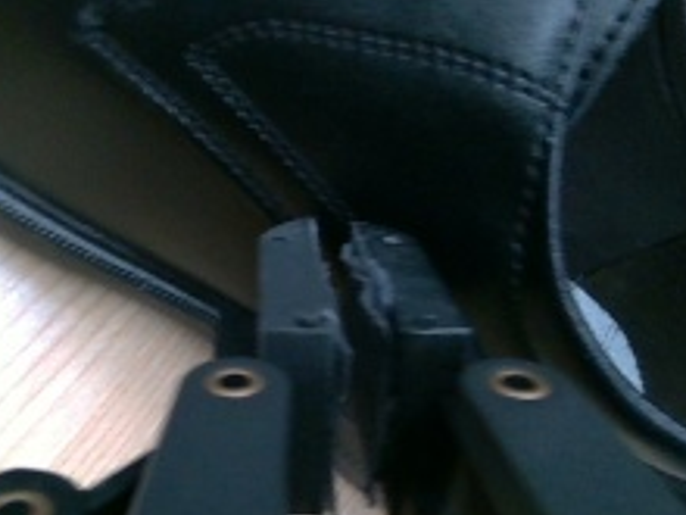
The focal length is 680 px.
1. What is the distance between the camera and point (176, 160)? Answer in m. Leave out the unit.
0.117
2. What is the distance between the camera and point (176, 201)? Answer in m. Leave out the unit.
0.126
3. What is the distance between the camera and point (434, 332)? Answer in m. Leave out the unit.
0.081
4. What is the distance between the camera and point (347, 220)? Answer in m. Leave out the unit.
0.111
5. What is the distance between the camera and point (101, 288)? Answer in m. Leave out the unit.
0.149
